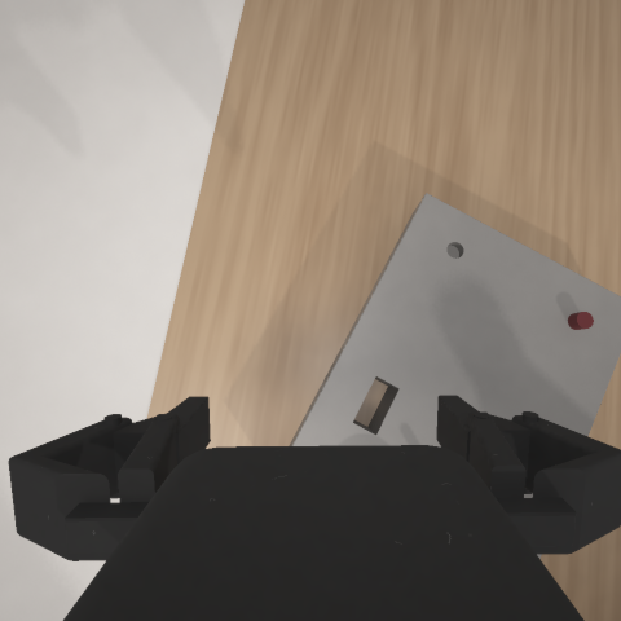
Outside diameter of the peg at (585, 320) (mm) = 10
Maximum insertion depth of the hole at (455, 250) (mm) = 7
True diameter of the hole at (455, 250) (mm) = 10
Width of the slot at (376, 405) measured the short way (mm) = 15
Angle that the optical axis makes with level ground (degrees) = 81
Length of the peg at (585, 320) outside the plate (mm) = 8
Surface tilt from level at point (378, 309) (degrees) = 0
